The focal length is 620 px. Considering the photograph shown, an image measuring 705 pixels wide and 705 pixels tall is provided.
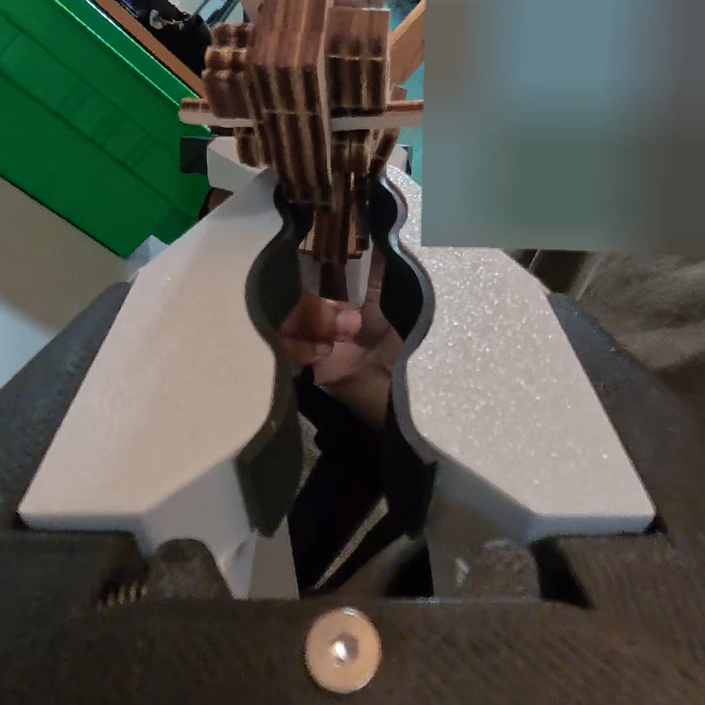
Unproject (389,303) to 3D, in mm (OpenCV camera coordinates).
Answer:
(6, -10, 112)

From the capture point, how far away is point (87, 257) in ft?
1.198

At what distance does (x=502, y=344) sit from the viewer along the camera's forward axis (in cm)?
8.7

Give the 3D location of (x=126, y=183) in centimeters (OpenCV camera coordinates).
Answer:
(-14.1, -10.8, 37.4)

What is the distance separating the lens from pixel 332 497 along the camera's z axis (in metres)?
0.425

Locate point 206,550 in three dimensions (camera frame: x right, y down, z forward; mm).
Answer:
(-14, 18, 65)

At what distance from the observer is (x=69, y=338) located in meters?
0.088

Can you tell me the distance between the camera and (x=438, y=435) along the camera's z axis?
76 mm

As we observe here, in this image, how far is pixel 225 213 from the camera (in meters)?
0.109

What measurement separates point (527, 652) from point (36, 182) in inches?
15.27

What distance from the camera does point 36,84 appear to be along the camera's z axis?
1.073ft

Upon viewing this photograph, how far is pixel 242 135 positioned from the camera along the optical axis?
0.106m

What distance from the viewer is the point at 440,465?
73 mm

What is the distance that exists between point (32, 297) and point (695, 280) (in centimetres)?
29.6
